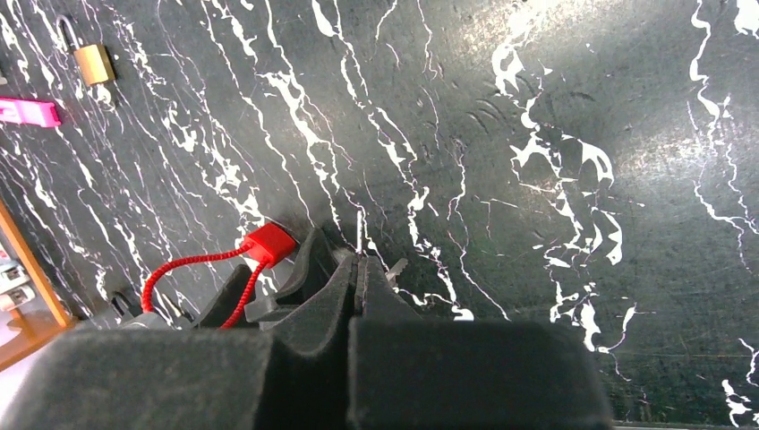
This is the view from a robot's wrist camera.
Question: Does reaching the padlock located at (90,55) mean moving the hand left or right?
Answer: Left

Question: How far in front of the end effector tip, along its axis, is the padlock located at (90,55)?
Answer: About 261 millimeters

